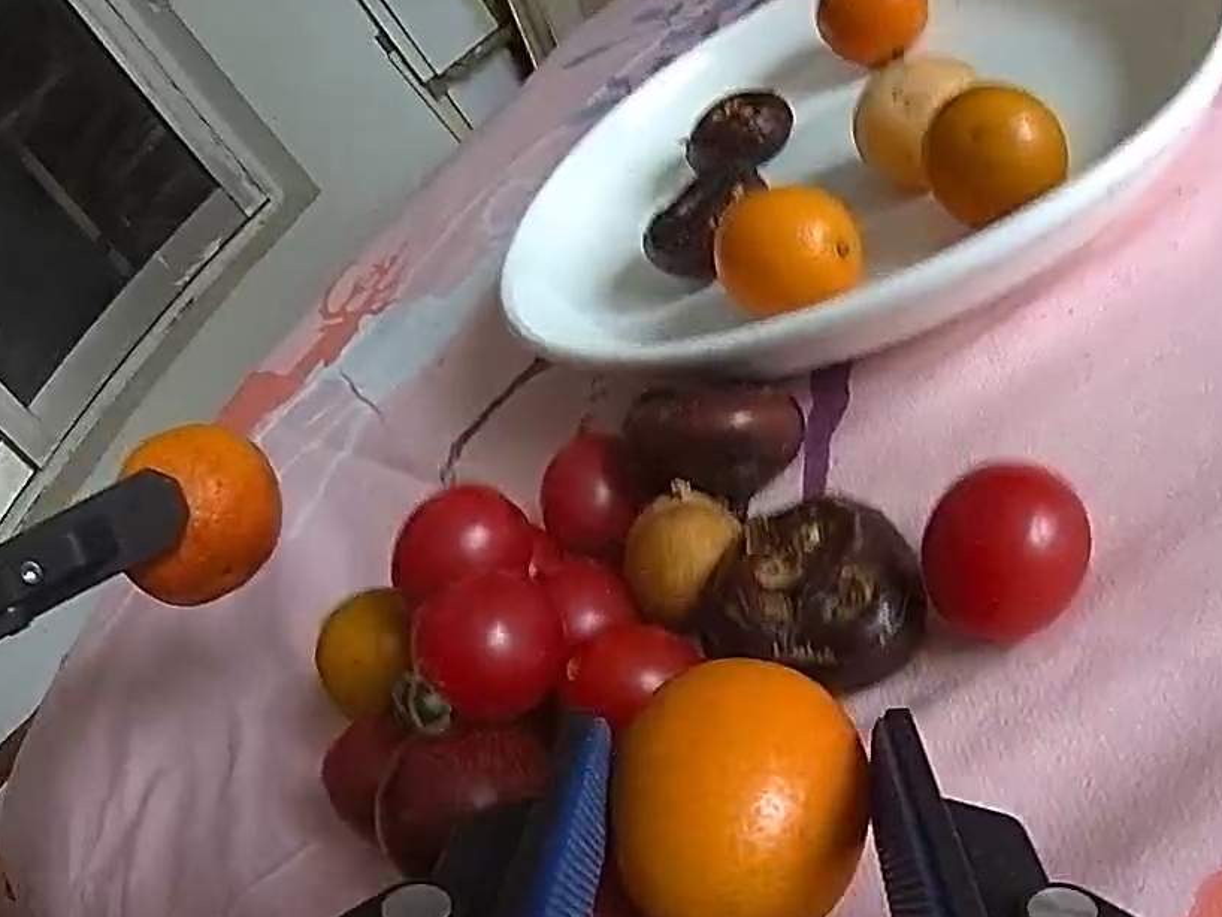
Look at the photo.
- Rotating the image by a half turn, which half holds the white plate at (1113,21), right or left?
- Left
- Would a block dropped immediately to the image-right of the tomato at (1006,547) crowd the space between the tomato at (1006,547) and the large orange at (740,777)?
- No
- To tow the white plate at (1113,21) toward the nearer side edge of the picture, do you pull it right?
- Yes
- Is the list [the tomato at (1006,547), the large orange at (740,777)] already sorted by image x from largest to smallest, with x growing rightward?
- Yes
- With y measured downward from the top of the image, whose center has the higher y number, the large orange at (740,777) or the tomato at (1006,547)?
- The large orange
